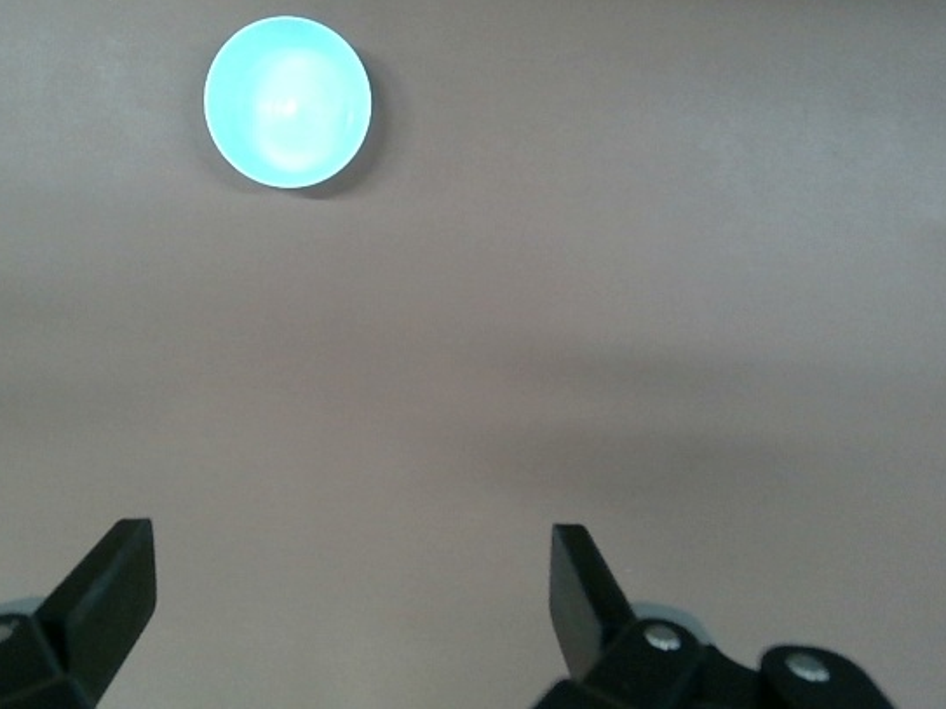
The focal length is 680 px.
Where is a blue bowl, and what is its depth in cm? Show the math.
Location: (288, 94)
Edge pixels: (287, 16), (287, 187)
Apparent span = 187 - 16 = 171 px
Real span ~ 12.3 cm
Depth = focal length * real span / apparent span = 680 * 12.3 / 171 = 48.9 cm
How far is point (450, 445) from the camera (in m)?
0.565
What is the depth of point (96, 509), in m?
0.569
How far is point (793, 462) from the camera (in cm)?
57.1
